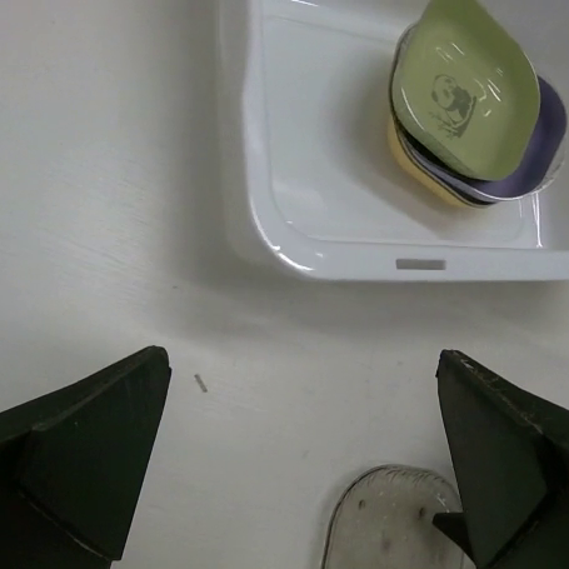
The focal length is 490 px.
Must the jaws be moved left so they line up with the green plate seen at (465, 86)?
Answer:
no
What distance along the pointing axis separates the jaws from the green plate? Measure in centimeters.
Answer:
approx. 35.4 centimetres
